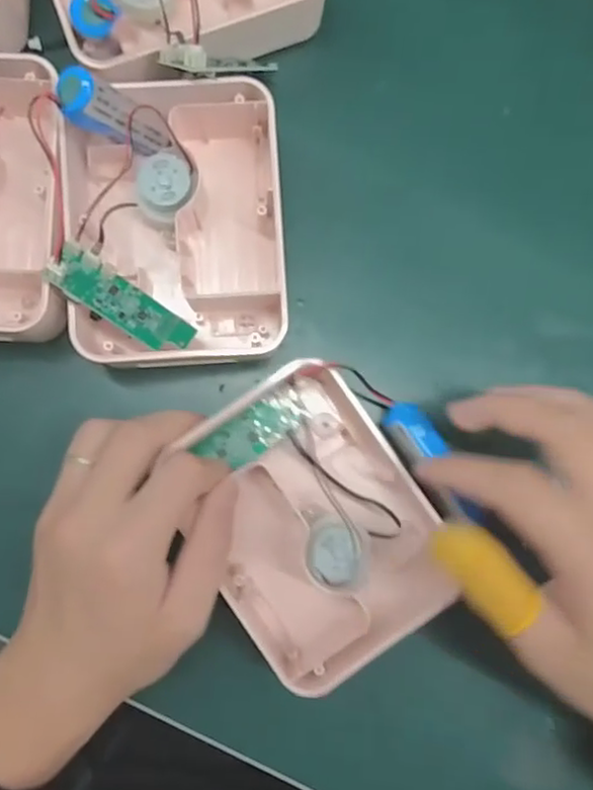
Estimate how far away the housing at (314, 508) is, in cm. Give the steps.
Edges: (225, 406), (391, 648)
Physical span ~ 13.9 cm
Span in the image = sqrt((391 - 225)**2 + (648 - 406)**2) = 293 px
Focal length ~ 690 px
Depth = focal length * physical span / span in the image = 690 * 13.9 / 293 = 32.7 cm
